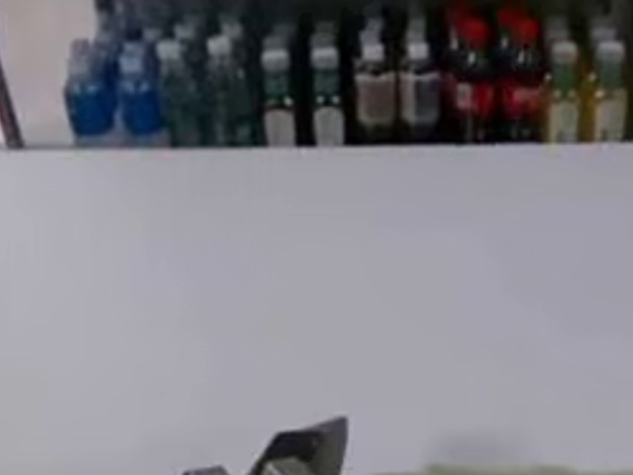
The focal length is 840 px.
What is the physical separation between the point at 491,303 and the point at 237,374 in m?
0.102

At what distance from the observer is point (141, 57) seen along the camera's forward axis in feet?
4.337

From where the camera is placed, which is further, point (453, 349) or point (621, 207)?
point (621, 207)

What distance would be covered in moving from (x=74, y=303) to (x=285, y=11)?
1.146 metres

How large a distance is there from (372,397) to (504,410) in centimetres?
4.6

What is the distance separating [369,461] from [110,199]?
0.220m

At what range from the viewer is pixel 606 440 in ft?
0.852

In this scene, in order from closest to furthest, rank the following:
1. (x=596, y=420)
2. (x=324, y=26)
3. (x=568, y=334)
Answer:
(x=596, y=420) → (x=568, y=334) → (x=324, y=26)

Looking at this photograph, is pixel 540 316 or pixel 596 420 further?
pixel 540 316

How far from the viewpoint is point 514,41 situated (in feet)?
4.044

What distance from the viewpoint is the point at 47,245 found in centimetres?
40.0

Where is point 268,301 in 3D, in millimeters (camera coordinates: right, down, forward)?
(-18, 26, 346)

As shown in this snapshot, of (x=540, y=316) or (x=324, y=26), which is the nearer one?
(x=540, y=316)

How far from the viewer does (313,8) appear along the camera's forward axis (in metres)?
1.432

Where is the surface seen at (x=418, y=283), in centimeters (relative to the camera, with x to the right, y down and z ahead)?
(4.3, 1.9, 34.6)

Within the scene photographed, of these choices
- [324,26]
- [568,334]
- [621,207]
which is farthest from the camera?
[324,26]

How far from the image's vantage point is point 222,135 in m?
1.341

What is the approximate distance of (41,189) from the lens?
0.447m

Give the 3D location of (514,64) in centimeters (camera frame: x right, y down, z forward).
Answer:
(30.0, -26.0, 123.4)

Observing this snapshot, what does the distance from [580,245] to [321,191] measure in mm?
131

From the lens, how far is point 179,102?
1321mm

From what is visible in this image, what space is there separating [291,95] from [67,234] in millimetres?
927

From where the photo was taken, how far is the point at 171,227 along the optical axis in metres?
0.403
